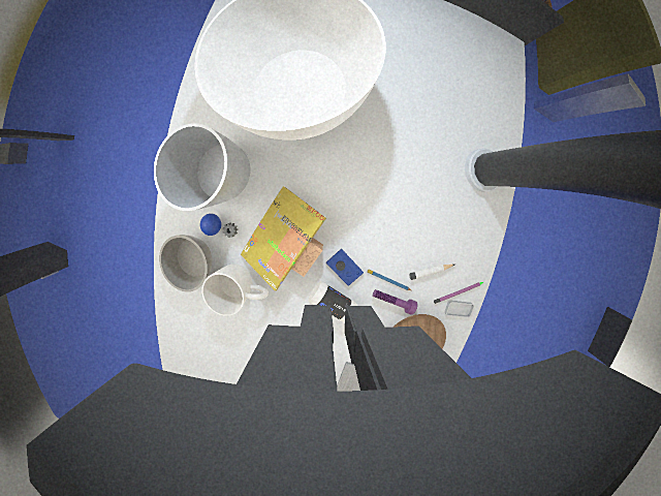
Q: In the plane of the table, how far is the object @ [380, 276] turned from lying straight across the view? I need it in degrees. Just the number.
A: 25
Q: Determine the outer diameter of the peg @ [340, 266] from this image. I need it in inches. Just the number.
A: 0.7
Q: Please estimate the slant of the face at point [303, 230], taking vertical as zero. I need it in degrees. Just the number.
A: 61
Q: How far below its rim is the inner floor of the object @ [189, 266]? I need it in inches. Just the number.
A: 1.8
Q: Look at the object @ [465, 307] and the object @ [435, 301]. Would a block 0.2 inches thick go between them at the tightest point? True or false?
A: True.
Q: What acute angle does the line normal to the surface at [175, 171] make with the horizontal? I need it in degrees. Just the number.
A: 3
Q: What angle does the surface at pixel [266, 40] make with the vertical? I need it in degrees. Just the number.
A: 20
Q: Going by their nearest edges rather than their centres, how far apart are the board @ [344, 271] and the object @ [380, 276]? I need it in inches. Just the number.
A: 0.3
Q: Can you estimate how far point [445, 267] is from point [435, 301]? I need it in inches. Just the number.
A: 3.1
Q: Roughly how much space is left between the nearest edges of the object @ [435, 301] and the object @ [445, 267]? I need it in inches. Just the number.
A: 2.4
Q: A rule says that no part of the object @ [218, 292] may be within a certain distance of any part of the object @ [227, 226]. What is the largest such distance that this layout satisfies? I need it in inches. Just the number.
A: 2.2
